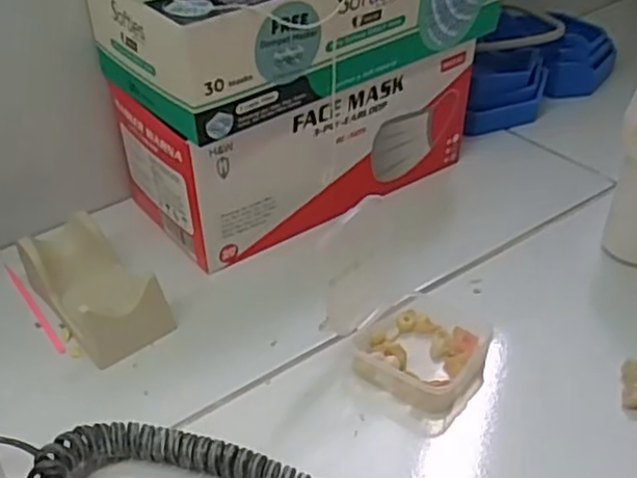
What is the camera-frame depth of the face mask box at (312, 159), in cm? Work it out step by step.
Opposite edges: (126, 169), (462, 137)
Real size parallel to the image plane ≈ 21.4 cm
Size in the image = sqrt((462 - 126)^2 + (169 - 137)^2) = 338 px
Focal length ≈ 710 px
Depth = focal length * real size / size in the image = 710 * 21.4 / 338 = 45.0 cm
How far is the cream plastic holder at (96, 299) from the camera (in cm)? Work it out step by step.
Opposite edges: (53, 232), (146, 346)
Real size parallel to the image plane ≈ 8.1 cm
Size in the image = sqrt((146 - 53)^2 + (346 - 232)^2) = 147 px
Depth = focal length * real size / size in the image = 710 * 8.1 / 147 = 39.1 cm
